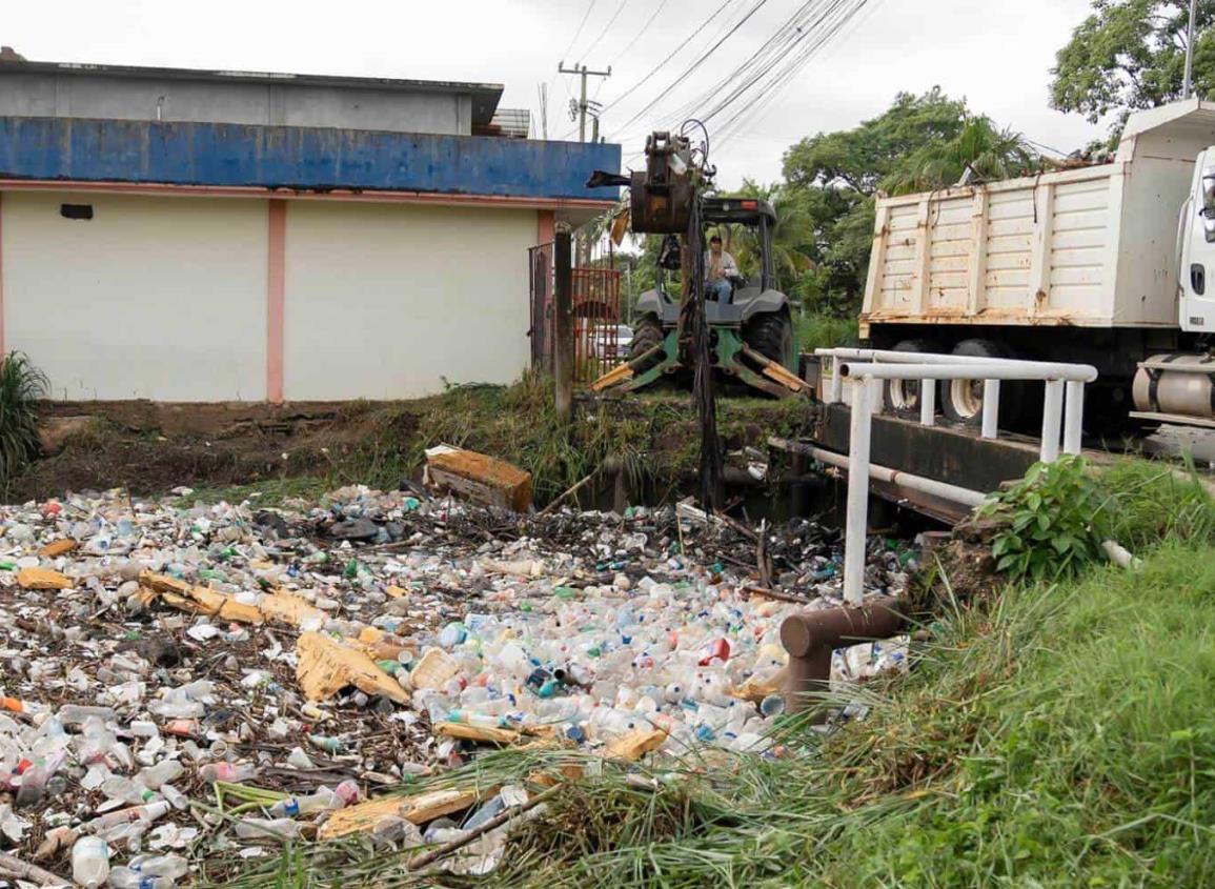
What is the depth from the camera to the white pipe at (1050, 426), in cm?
519.1
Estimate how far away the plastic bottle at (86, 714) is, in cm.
501.2
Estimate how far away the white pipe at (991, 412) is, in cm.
650.8
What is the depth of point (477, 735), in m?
4.934
